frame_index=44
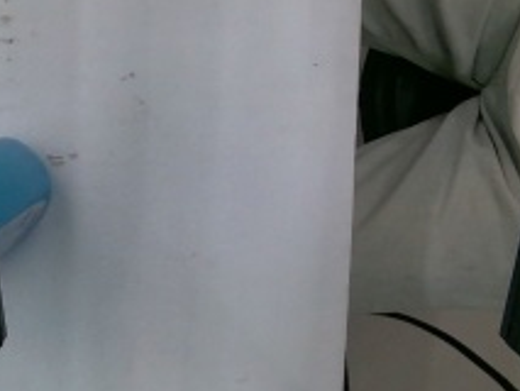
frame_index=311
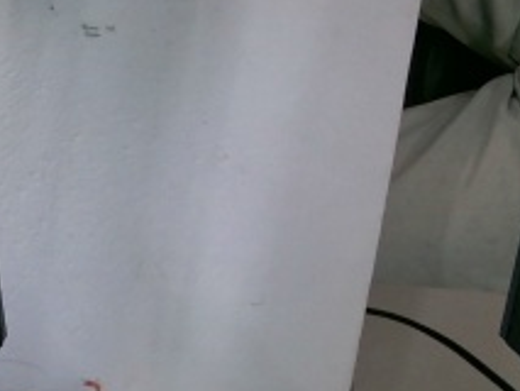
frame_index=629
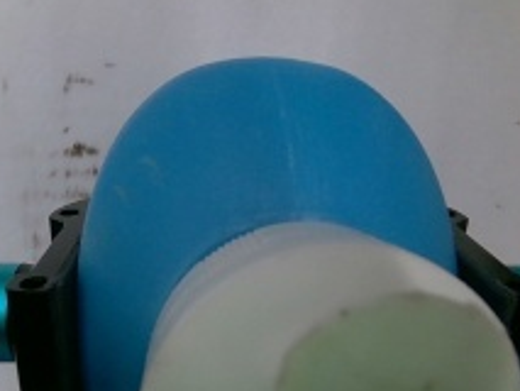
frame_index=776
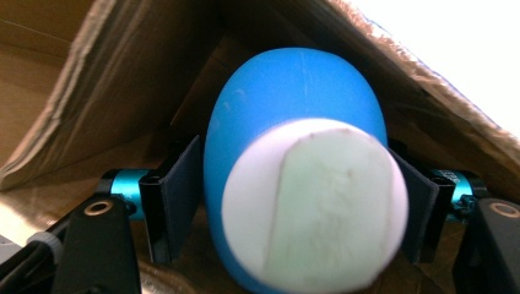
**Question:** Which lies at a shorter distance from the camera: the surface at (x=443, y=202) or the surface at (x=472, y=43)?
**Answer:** surface at (x=443, y=202)

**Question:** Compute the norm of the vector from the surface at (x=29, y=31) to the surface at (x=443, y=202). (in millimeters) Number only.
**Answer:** 248

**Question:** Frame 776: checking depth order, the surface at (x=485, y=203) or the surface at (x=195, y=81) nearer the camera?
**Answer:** surface at (x=485, y=203)

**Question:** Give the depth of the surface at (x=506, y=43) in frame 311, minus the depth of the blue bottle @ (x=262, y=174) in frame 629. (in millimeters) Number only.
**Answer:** 397

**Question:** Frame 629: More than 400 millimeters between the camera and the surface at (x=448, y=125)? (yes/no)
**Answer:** no

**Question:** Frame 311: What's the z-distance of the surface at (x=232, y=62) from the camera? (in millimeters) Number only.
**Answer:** 271

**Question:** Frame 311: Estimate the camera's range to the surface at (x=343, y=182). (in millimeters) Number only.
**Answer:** 289

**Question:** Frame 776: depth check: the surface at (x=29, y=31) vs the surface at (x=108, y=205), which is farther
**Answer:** surface at (x=29, y=31)

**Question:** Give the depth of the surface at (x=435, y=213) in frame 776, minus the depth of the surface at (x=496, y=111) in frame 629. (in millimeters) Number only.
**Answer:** -212

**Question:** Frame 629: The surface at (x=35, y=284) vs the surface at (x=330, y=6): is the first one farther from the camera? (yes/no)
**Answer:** no

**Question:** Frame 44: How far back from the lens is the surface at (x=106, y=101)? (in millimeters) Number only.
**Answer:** 275

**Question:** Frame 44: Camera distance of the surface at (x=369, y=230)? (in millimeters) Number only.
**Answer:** 459

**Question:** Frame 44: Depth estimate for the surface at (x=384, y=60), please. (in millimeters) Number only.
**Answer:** 553

